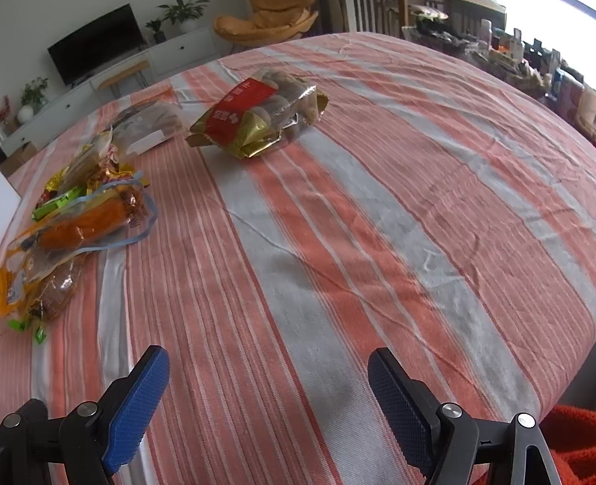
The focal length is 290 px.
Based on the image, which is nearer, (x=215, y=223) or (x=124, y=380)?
(x=124, y=380)

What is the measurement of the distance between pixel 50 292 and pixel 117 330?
0.07 meters

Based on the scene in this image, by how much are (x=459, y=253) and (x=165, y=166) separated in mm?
260

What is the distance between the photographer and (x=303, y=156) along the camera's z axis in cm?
23.3

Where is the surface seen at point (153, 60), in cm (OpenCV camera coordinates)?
(-124.9, -171.5, 204.4)

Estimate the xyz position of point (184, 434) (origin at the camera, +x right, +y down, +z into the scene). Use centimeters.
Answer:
(-5.3, 9.1, 10.9)

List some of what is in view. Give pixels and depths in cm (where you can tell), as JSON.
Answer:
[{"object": "orange-red fleece", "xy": [589, 458]}, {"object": "striped tablecloth", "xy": [363, 223], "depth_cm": 18.0}]

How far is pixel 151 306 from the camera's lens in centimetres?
15.8

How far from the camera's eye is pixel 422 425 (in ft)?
0.21

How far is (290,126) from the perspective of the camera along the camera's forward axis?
234 millimetres

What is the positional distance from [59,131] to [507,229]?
322.8 cm

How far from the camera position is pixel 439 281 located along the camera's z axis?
0.15 meters

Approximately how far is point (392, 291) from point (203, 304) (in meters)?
0.10

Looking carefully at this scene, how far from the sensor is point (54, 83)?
5.759 ft

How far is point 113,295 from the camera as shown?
166 millimetres

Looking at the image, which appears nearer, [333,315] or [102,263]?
[333,315]

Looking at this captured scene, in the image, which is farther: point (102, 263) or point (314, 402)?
point (102, 263)

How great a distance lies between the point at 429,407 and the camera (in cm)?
7.1
